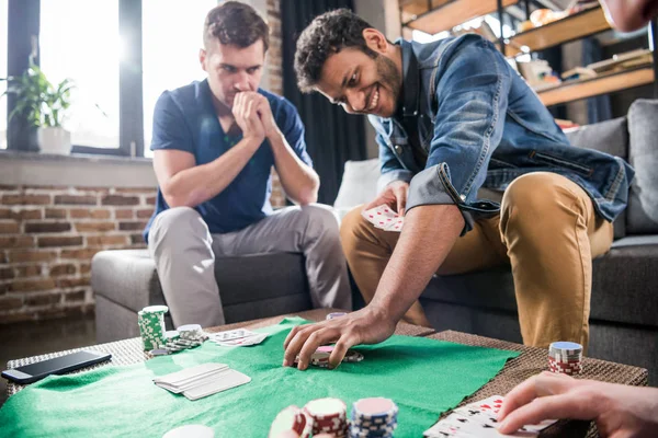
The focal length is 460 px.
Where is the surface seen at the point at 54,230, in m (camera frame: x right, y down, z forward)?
(-1.68, 0.07, 2.82)

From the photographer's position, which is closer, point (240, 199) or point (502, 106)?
point (502, 106)

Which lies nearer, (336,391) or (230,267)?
(336,391)

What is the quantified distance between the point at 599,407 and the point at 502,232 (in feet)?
2.01

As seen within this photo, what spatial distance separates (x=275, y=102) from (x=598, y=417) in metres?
1.84

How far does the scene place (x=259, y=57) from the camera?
1.89 m

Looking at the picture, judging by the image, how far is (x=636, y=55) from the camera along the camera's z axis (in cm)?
273

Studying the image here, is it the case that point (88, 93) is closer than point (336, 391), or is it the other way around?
point (336, 391)

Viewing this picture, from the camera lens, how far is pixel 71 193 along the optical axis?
114 inches

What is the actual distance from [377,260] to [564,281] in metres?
0.65

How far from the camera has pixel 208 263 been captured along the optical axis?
5.12 feet

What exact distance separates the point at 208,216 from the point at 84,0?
2352 millimetres

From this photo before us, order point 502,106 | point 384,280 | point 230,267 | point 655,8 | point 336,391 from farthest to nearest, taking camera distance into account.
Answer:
point 230,267, point 502,106, point 384,280, point 336,391, point 655,8

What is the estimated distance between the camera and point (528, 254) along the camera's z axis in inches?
40.1

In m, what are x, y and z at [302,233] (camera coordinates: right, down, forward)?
(-0.11, 0.06, 1.87)

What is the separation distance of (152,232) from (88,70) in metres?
2.22

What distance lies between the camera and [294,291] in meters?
1.85

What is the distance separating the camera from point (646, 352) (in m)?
1.20

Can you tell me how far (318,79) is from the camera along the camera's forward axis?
1391 millimetres

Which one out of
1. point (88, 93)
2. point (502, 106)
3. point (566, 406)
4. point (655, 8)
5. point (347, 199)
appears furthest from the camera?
point (88, 93)

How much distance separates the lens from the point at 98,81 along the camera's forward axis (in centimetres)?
324

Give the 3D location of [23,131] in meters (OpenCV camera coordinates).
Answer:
(-1.91, -0.54, 2.88)

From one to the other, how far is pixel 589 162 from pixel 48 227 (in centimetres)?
286
